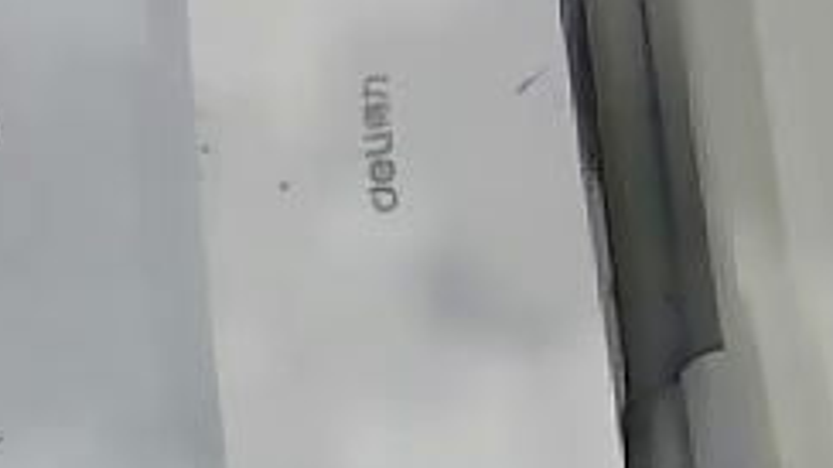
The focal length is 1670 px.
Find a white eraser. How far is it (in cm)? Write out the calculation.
Location: (418, 384)
Edge pixels: (206, 209), (582, 168)
Apparent size = sqrt((582 - 206)**2 + (209 - 168)**2) = 378 px
Actual size ~ 5.9 cm
Depth = focal length * actual size / apparent size = 1670 * 5.9 / 378 = 26.1 cm
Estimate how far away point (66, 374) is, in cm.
29.3
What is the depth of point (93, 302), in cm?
29.5
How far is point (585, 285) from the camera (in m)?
0.249
